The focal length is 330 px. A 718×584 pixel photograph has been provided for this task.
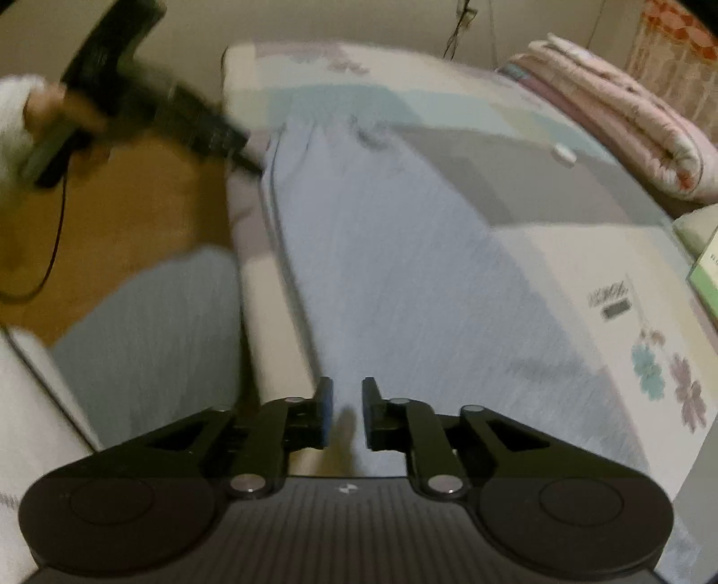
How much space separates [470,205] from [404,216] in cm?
9.0

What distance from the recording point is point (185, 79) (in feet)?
3.600

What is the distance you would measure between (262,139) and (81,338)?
0.988 feet

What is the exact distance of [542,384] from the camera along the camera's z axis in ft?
0.699

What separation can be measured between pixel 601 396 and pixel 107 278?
1.038 metres

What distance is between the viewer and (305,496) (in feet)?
0.173

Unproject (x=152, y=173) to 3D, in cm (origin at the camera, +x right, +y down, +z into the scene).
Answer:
(-73.6, -51.1, 101.9)

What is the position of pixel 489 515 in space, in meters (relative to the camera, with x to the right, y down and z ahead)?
(0.023, 0.034, 0.044)

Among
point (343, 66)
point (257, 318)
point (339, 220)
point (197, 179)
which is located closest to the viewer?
point (257, 318)

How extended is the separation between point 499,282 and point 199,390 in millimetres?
254

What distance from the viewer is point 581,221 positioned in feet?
1.225

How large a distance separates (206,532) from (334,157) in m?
0.348

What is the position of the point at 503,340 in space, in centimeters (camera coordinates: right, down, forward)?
(11.5, 2.3, 23.0)

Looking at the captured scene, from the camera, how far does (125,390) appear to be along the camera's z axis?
0.191 meters

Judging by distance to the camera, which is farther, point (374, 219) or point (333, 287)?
point (374, 219)

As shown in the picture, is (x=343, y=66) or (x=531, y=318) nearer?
(x=531, y=318)

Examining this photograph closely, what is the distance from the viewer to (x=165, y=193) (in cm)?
96.0

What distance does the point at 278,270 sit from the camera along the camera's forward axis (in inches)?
9.74

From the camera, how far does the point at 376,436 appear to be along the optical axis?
9.2cm

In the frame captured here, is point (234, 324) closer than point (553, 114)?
Yes

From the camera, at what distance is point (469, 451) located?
0.077 m

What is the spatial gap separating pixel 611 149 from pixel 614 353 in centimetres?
84.1

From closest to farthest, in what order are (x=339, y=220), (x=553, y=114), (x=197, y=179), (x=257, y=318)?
(x=257, y=318), (x=339, y=220), (x=553, y=114), (x=197, y=179)
